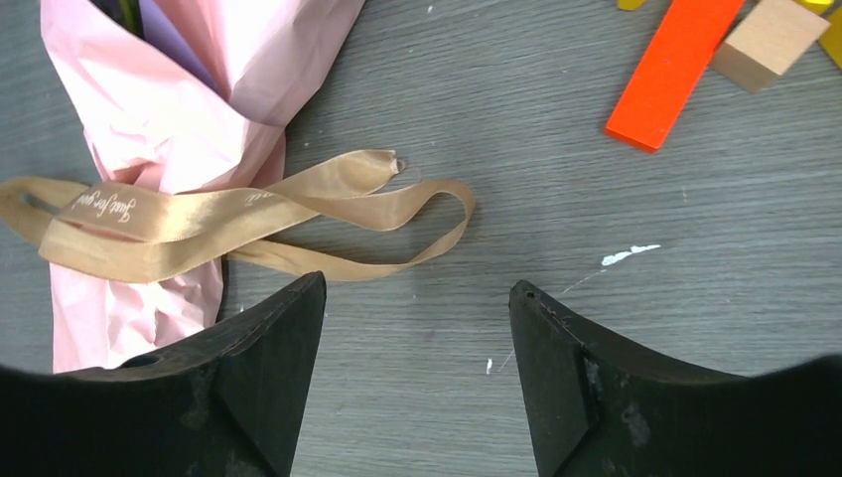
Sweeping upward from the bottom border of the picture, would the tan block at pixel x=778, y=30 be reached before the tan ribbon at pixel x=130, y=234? No
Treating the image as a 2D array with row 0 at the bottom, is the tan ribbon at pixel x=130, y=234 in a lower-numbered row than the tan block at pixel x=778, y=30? Yes
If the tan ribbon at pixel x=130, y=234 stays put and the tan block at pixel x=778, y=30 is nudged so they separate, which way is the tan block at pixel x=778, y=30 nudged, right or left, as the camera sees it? Right
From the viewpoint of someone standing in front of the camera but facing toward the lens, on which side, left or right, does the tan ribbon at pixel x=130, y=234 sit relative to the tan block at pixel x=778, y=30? Right
